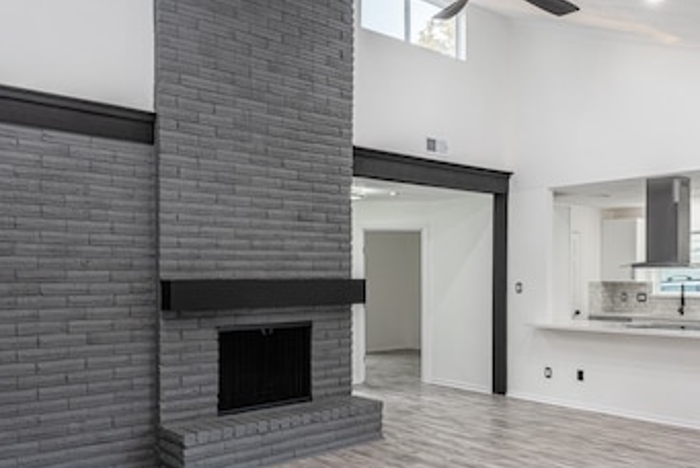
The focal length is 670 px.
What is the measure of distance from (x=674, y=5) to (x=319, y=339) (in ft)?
11.5

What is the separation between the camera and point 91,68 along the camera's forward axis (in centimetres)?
458

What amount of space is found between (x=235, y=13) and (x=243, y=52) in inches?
11.0

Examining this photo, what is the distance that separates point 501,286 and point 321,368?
284 cm

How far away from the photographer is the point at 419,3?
22.8 ft

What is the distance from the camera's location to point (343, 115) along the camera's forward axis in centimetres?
588

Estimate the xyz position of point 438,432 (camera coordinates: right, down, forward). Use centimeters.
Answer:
(78, 175, 572)

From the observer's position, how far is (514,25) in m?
7.62

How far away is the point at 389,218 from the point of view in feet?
29.5

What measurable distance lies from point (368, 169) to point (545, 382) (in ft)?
10.0

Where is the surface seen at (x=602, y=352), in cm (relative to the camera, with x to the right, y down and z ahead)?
(257, 120, 659)

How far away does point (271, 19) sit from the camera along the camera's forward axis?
544 centimetres

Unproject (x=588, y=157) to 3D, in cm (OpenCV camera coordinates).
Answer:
(243, -77, 683)

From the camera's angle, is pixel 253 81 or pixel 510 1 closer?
pixel 253 81

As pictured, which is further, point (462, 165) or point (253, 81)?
point (462, 165)

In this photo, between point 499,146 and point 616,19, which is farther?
point 499,146

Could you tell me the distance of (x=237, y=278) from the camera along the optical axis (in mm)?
5082

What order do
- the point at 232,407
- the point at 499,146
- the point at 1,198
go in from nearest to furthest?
the point at 1,198, the point at 232,407, the point at 499,146

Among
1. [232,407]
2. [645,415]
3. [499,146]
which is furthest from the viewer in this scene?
[499,146]

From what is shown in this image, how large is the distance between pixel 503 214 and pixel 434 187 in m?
1.10

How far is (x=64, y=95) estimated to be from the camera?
4.44m

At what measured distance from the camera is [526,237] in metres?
7.37

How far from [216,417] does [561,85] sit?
486cm
